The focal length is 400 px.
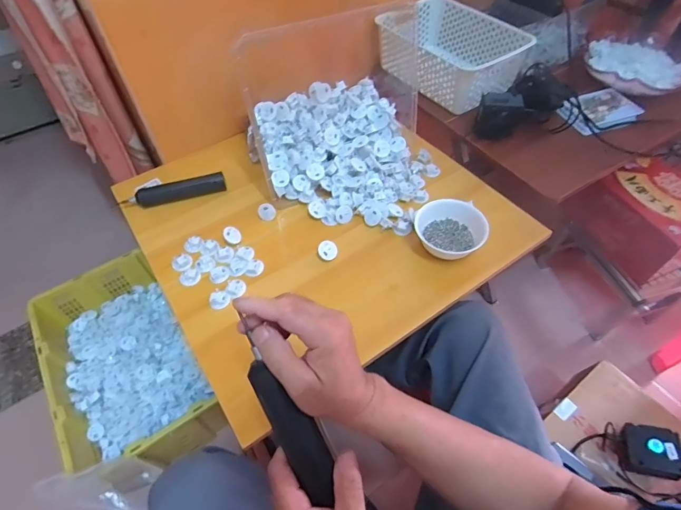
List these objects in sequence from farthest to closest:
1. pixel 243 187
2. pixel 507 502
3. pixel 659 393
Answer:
pixel 659 393
pixel 243 187
pixel 507 502

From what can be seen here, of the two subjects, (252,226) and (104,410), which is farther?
(104,410)

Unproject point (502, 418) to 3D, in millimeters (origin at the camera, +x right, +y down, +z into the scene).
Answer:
(217, 219, 537)

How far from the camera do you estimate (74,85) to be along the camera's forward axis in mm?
800

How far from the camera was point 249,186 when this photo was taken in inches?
31.07

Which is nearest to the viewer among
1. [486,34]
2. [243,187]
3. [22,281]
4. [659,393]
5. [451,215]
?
[451,215]

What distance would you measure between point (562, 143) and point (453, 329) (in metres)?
0.538

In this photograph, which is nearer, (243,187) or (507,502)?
(507,502)

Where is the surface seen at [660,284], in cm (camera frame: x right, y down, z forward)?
(78.5, 7.2, 98.5)

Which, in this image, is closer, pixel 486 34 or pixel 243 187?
pixel 243 187

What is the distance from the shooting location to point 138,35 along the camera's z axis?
0.754 meters

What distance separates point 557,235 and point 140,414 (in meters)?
1.185

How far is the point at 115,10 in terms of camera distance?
28.43 inches

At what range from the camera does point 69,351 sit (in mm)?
969

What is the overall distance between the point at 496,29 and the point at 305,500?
0.939 m

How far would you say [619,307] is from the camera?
4.042ft

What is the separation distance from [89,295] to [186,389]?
40.1 centimetres

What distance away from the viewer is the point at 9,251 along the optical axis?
6.096 ft

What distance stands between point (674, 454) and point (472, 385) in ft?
1.317

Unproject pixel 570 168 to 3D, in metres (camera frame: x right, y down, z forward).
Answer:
(0.527, -0.199, 0.920)

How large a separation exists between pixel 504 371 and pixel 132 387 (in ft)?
2.420

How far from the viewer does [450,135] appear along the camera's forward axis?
95.9 cm

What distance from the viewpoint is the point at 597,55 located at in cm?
91.1
